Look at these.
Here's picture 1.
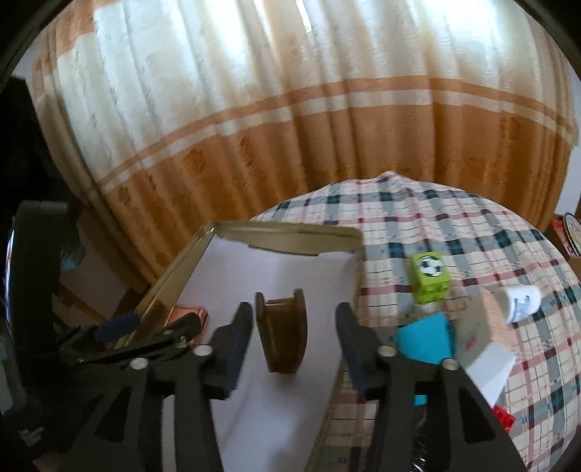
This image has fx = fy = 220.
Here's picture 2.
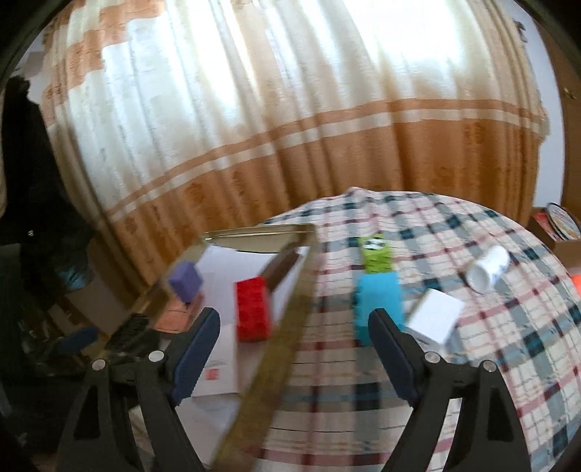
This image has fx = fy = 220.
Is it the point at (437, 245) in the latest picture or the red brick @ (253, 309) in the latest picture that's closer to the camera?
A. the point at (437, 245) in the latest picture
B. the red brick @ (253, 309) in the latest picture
B

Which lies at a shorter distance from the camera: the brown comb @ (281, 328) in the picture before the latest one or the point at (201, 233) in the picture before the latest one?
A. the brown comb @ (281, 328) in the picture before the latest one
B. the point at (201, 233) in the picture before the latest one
A

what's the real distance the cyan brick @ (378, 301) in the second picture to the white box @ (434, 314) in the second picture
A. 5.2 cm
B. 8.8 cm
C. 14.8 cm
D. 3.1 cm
A

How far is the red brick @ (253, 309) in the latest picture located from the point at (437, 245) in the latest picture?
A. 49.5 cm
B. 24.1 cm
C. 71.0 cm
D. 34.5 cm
B

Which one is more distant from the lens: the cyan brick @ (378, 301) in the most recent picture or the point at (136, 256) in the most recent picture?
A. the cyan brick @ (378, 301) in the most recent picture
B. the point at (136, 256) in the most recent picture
B

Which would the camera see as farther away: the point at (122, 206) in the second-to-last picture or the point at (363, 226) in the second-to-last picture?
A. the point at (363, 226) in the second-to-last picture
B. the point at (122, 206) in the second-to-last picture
B

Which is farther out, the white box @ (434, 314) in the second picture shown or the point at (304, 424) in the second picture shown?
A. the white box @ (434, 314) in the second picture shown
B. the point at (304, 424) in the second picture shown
A

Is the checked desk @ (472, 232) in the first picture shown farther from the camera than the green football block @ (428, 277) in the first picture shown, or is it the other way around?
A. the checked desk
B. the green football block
A

